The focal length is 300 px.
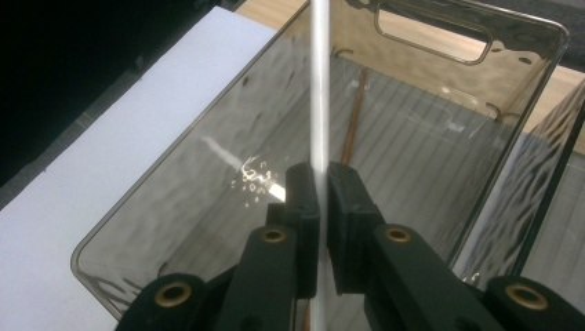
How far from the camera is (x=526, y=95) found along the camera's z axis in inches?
6.73

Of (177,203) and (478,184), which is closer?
(478,184)

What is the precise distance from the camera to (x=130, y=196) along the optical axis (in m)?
0.165

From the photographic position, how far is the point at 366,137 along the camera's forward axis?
240 mm

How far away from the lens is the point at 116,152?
275mm

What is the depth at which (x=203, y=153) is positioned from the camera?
7.89 inches

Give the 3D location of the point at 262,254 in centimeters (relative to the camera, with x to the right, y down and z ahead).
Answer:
(-0.6, 1.9, 6.3)

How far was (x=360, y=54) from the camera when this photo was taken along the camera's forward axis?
0.275 metres

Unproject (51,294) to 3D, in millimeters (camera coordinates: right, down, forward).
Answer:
(-182, 98, 226)

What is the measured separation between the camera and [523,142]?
216mm

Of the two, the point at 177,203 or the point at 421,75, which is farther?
the point at 421,75

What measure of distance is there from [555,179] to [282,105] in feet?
0.596

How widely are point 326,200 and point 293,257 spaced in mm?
32

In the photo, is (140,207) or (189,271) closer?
(140,207)

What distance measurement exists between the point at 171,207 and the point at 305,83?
6.00 inches

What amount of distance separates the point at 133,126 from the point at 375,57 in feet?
0.773

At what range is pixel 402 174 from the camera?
22.2cm
